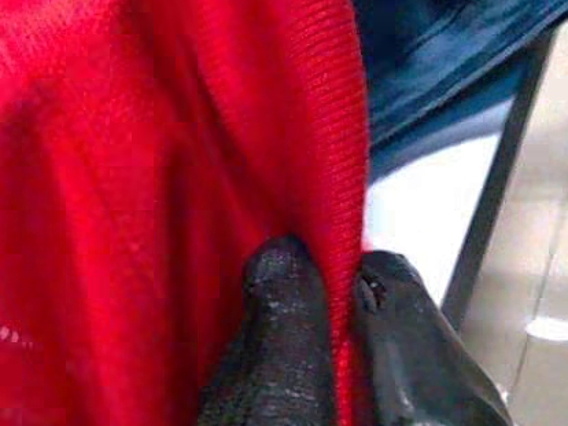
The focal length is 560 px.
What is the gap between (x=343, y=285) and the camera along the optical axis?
7.5cm

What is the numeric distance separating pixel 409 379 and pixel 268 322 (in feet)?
0.059

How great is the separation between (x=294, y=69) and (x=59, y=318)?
4.6cm

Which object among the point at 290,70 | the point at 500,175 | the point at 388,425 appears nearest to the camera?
the point at 388,425

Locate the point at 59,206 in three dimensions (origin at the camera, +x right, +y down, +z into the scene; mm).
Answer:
(-30, -1, 74)

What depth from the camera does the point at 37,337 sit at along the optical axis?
0.238ft

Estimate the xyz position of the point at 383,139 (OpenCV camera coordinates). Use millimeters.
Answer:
(39, -29, 219)

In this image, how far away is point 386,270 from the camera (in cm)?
7.5

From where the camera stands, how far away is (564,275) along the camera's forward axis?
922 millimetres

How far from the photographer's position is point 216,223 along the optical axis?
0.086m

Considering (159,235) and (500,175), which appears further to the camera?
(500,175)

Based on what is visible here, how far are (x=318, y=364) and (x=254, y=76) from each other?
0.045m

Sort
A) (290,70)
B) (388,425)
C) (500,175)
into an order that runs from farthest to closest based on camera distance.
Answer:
(500,175) → (290,70) → (388,425)

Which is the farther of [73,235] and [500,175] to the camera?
[500,175]

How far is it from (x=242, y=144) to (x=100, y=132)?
24 millimetres

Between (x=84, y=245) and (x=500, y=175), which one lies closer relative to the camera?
(x=84, y=245)

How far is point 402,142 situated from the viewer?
0.725 feet

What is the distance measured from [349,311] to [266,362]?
0.016 meters

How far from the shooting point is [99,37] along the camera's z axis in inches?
2.99

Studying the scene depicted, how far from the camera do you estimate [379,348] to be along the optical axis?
65 millimetres

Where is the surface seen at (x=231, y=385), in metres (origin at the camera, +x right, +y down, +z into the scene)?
(-0.006, 0.019, 0.062)

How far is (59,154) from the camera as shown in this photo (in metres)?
0.073

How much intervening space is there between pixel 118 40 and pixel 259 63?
20 millimetres
